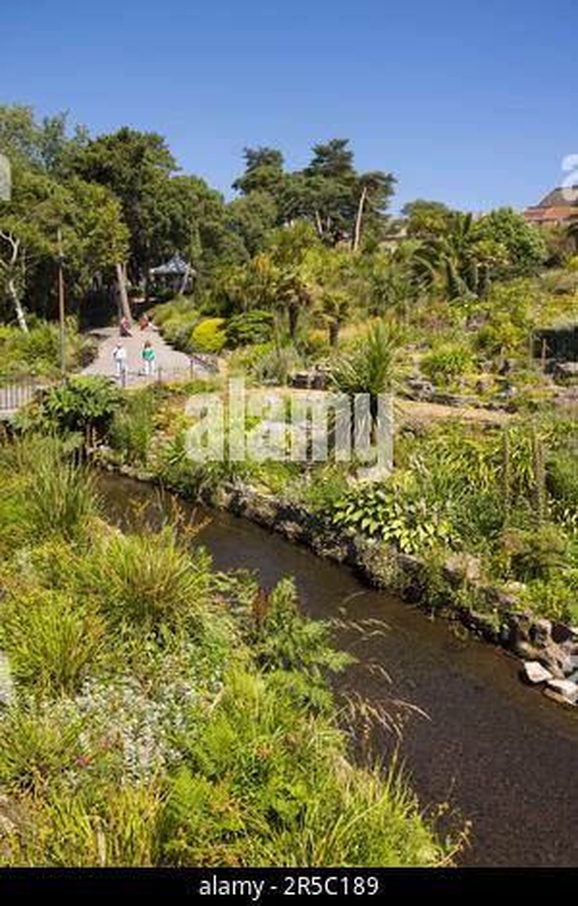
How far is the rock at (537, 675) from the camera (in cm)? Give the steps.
Edges: (522, 674), (552, 674)
True size ≈ 31.4 cm
Size in pixels = 552 − 522 = 30 px
Focal length ≈ 680 px
Distance from the camera = focal length × true size / size in pixels = 680 × 31.4 / 30 = 711.7 cm
